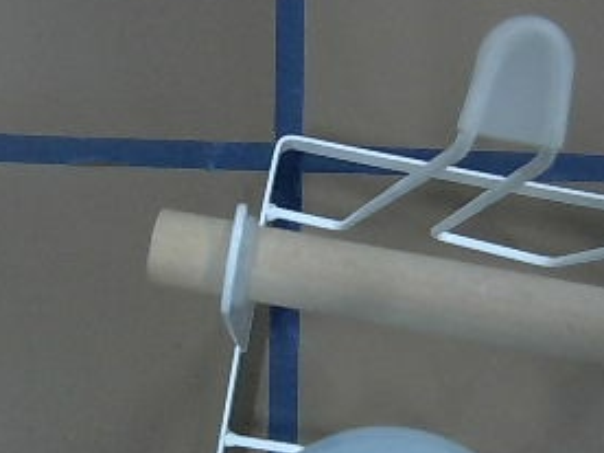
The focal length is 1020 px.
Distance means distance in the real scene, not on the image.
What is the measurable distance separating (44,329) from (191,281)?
18.4 centimetres

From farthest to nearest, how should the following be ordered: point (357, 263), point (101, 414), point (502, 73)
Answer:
point (101, 414), point (502, 73), point (357, 263)

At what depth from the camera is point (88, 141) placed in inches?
14.03

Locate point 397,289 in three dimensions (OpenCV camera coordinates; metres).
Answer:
(0.016, 0.011, 0.175)

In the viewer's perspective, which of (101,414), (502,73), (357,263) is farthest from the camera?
(101,414)

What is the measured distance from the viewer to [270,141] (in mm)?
358

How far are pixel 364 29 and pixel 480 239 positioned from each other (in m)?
0.084

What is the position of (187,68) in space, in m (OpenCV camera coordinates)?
(-0.040, -0.055, 0.362)

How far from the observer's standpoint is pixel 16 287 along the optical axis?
1.139 ft

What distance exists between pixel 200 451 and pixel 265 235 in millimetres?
180

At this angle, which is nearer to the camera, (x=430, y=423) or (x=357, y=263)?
(x=357, y=263)

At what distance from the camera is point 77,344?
1.130ft

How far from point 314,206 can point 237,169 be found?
0.030 m

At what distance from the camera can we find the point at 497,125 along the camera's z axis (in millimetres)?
200

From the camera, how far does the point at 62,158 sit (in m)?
0.355

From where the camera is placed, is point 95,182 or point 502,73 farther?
point 95,182

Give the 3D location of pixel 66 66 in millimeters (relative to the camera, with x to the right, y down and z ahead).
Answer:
(-82, -55, 361)

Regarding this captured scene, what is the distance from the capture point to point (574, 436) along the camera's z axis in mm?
342

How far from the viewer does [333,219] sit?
35.1cm

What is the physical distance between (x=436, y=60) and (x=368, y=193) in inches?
2.11

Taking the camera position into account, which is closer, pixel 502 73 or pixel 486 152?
pixel 502 73

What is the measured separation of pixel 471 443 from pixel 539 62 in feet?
0.581

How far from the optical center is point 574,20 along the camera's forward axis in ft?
1.204
